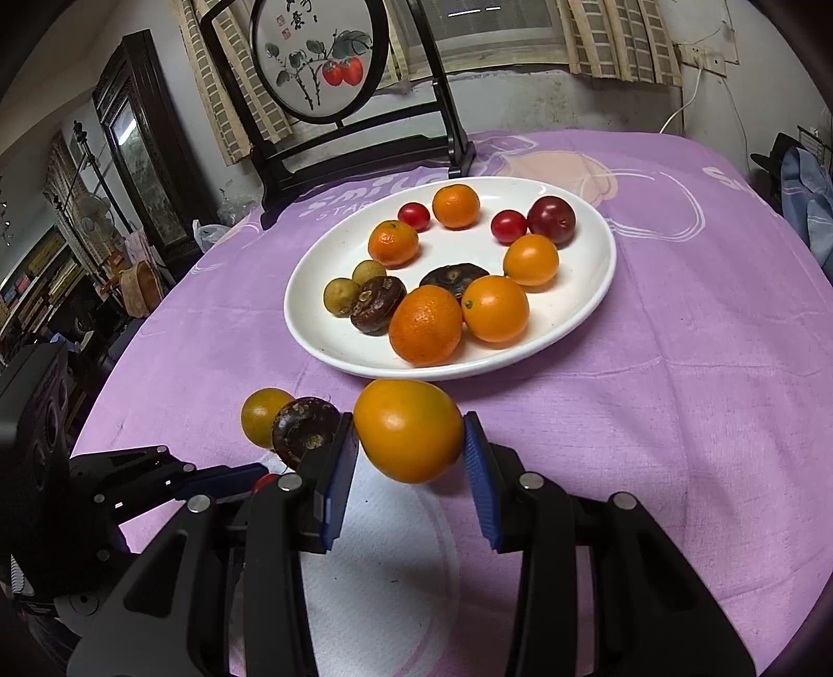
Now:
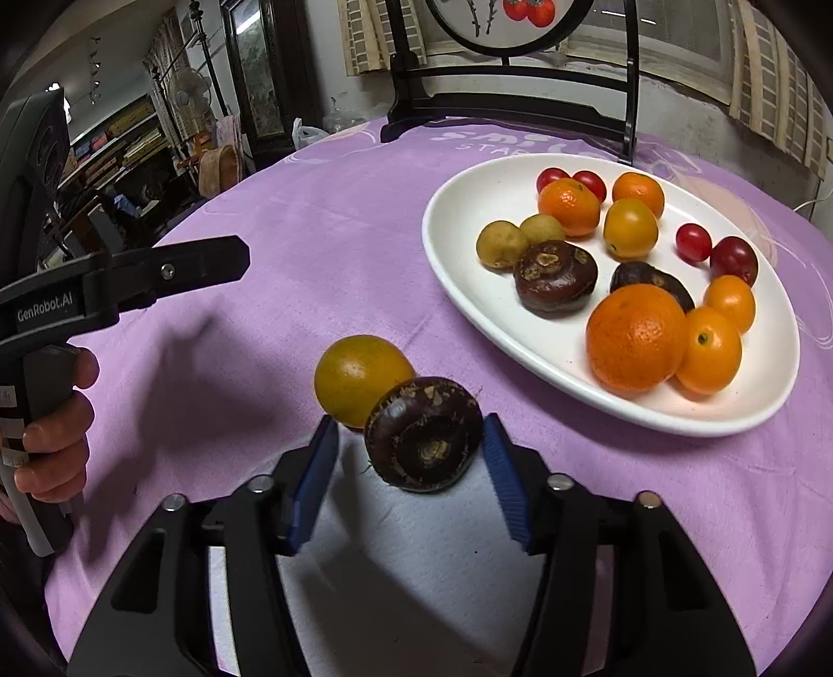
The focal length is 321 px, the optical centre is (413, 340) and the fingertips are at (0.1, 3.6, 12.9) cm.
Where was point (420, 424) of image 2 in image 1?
[296, 427]
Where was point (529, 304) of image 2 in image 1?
[364, 331]
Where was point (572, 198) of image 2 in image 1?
[387, 237]
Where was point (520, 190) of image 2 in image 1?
[362, 241]
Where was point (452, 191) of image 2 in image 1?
[306, 266]
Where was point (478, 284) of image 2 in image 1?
[329, 331]
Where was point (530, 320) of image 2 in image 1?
[368, 341]
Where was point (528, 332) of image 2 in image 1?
[365, 350]
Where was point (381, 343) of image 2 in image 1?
[272, 390]
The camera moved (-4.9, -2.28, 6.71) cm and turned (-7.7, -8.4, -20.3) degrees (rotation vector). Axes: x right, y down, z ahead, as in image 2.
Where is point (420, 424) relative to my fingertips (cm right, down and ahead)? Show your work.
Same point in image 1: (296, 427)
Lens distortion: too large to triangulate
Estimated depth ≈ 10.0 cm
Right of the camera = (x - centre x) × depth / focal length = (420 - 413) × 10.0 / 321 = 0.2 cm
Down from the camera = (y - centre y) × depth / focal length = (424 - 340) × 10.0 / 321 = 2.6 cm
Offset = (right, down, depth) - fingertips = (0.2, 2.6, 10.0) - (0.1, 3.6, 12.9) = (0.1, -1.0, -2.9) cm
Is that point where the fingertips would close? maybe
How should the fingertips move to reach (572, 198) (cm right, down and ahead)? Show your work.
Same point in image 1: (387, 237)
Lens distortion: too large to triangulate
Estimated depth ≈ 17.0 cm
Right of the camera ≈ 10.0 cm
Down from the camera ≈ -9.0 cm
Offset = (right, down, depth) - fingertips = (10.0, -9.0, 17.0) - (0.1, 3.6, 12.9) = (9.9, -12.6, 4.1) cm
Is that point where the fingertips would close? no
